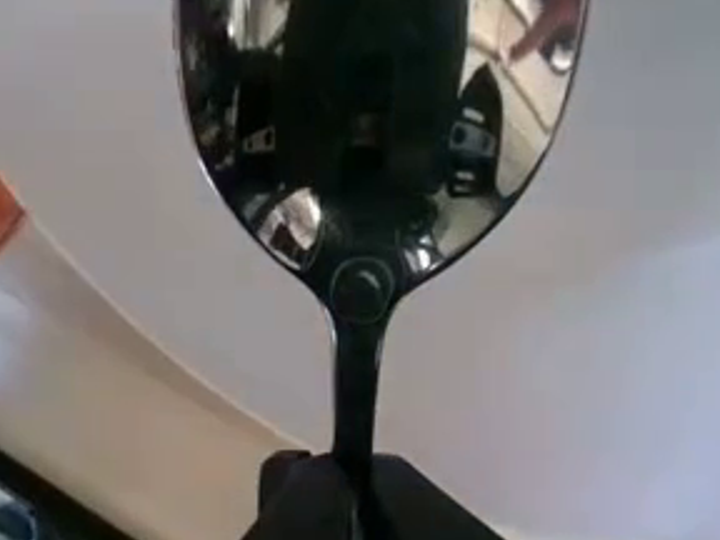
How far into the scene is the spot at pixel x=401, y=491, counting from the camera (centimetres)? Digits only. 8.7
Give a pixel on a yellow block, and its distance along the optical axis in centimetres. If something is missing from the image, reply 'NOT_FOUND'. NOT_FOUND
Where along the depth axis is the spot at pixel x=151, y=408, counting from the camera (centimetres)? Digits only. 36.6
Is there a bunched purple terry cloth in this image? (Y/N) N
